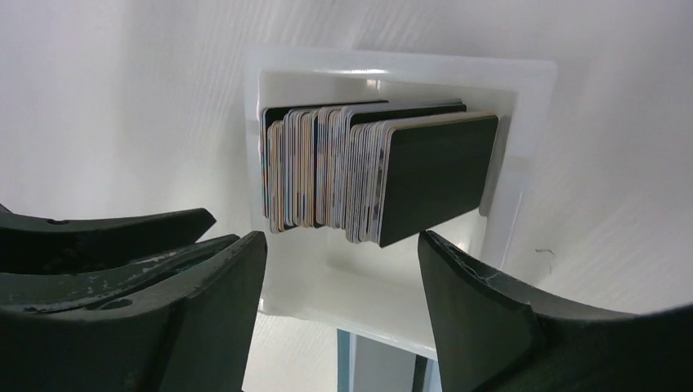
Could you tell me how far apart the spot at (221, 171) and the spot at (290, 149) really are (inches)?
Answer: 5.6 in.
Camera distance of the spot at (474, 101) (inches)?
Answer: 7.4 in.
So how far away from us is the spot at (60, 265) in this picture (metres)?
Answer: 0.175 m.
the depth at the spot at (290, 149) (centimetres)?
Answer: 15.3 cm.
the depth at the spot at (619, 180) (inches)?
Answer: 7.1 in.
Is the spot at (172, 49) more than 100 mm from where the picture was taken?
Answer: Yep.
